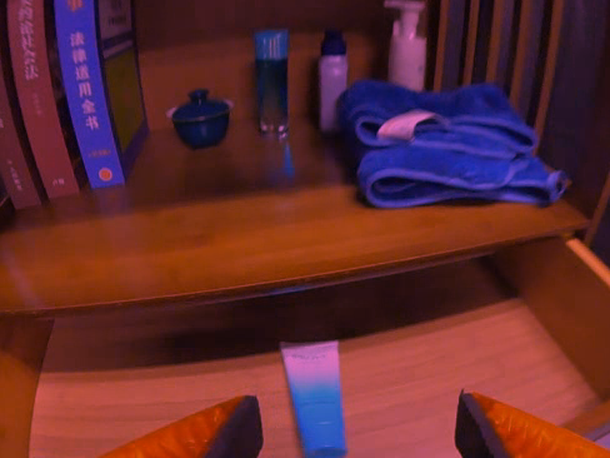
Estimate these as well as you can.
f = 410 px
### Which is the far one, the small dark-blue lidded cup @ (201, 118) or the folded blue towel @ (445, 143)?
The small dark-blue lidded cup

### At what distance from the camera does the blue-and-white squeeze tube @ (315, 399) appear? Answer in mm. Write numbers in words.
Two hundred seventy-nine millimetres

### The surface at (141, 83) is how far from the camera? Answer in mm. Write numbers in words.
Four hundred sixty-four millimetres

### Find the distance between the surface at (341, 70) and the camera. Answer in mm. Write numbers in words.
Four hundred fourteen millimetres

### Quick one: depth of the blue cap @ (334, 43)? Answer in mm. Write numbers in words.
Three hundred ninety-seven millimetres

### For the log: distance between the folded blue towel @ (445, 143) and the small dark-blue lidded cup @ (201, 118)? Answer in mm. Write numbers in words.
Two hundred fifty millimetres

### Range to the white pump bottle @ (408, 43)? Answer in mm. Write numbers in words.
Four hundred eight millimetres

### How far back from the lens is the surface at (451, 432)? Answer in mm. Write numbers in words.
Two hundred fifty-two millimetres

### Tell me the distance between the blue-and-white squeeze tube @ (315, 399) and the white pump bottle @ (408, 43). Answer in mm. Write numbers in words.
Four hundred twenty millimetres

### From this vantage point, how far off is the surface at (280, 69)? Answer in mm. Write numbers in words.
Four hundred three millimetres

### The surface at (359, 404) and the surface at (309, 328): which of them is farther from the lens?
The surface at (309, 328)

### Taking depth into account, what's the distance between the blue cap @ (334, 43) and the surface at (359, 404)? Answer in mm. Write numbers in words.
Three hundred ninety-eight millimetres

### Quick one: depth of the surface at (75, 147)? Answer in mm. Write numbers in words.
Three hundred fifty-five millimetres

